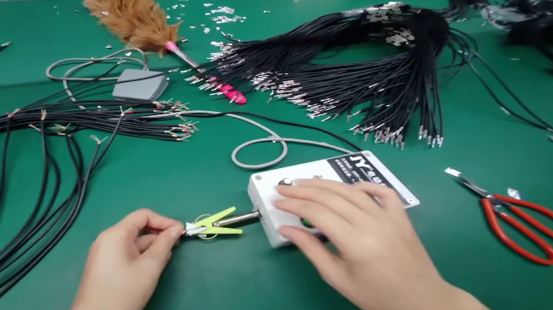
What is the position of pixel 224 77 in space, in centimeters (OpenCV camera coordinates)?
(-9.3, -18.6, 45.9)

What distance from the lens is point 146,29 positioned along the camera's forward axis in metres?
0.484

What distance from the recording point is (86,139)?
0.366m

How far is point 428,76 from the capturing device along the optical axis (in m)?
0.505

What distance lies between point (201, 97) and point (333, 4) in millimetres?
729

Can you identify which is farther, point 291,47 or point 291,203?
point 291,47

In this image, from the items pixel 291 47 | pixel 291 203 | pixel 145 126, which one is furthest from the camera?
pixel 291 47

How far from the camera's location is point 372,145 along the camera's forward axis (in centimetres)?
45.0

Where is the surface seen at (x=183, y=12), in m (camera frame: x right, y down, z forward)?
(-0.264, -0.542, 0.653)

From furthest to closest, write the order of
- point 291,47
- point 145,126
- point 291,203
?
1. point 291,47
2. point 145,126
3. point 291,203

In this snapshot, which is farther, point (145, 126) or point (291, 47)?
point (291, 47)

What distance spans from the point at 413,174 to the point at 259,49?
39.6 centimetres

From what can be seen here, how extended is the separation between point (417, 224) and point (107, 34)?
76.0 cm

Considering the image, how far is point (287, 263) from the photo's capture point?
1.071 feet

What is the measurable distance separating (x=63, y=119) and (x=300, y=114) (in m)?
0.379

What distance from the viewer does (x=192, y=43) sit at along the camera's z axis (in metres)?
0.556

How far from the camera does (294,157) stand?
40.3 cm

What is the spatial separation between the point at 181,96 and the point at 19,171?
26.8 centimetres

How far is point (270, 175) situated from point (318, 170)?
57 mm

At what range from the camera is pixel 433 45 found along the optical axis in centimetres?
53.4

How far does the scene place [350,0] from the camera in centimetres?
86.6

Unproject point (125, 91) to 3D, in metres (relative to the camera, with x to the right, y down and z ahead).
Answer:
(-0.255, -0.139, 0.406)
